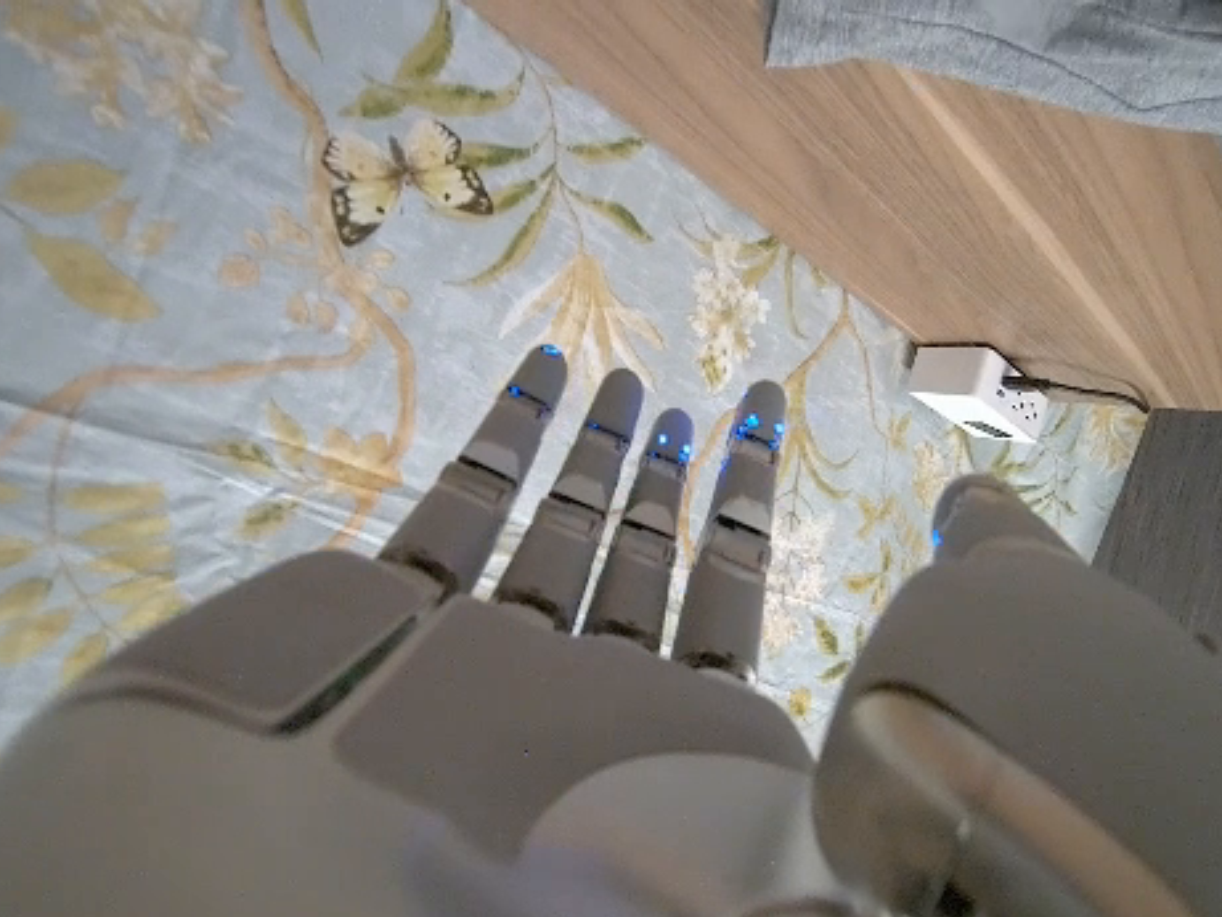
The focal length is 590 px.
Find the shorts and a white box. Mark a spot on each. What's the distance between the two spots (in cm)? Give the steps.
Shorts: pixel (1138, 54), depth ≈ 20.9 cm
White box: pixel (974, 398), depth ≈ 53.5 cm
Gap across the image ≈ 12.8 cm
Depth gap = 53.5 - 20.9 = 32.6 cm
Straight-line distance = sqrt(gap across the image^2 + depth gap^2) = sqrt(12.8^2 + 32.6^2) = 35.0 cm
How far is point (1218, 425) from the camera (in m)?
1.392
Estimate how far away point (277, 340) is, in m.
0.293
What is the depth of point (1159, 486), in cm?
146.4
